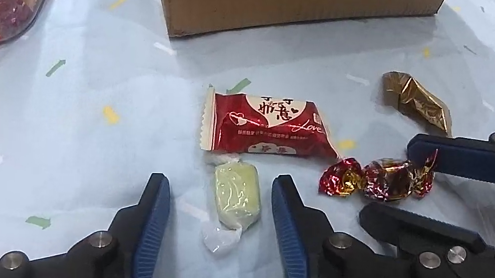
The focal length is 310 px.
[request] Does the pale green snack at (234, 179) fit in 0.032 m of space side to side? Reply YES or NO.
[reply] YES
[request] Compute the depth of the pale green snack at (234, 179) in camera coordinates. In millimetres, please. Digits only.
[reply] 122
